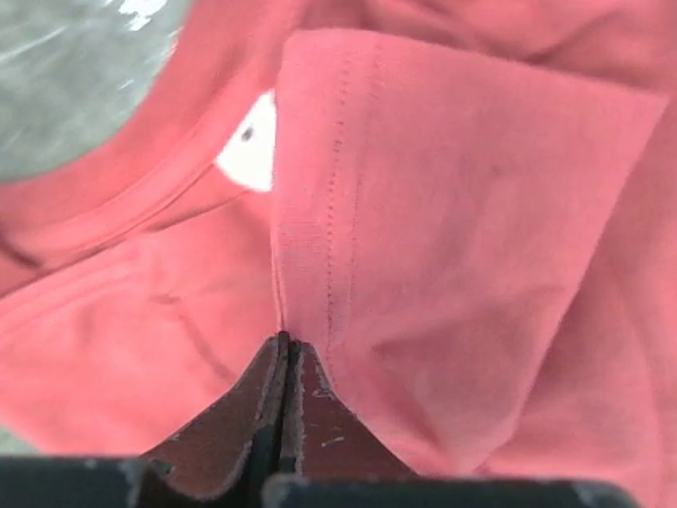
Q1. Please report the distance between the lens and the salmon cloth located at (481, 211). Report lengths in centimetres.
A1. 16.6 cm.

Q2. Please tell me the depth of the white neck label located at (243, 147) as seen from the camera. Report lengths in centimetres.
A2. Somewhere near 18.0 cm.

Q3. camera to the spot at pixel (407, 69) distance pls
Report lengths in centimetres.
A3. 16.0 cm or so.

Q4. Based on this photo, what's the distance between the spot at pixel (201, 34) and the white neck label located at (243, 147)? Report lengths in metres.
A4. It's about 0.032 m.

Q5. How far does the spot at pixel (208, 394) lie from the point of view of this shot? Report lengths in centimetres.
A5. Roughly 21.0 cm from the viewpoint.

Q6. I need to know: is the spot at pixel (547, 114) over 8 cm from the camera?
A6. yep

